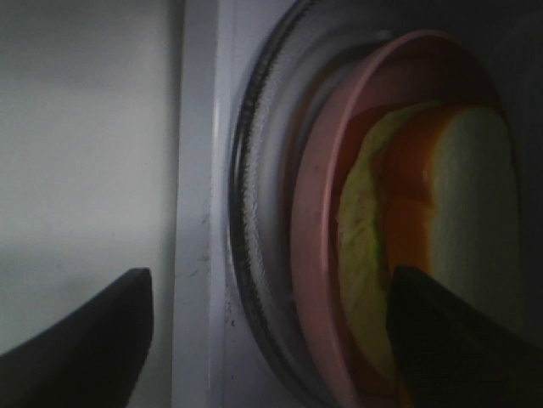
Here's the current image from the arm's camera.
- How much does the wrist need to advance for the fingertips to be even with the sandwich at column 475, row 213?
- 8.0 cm
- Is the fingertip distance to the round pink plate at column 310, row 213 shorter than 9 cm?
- yes
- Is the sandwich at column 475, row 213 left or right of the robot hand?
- right
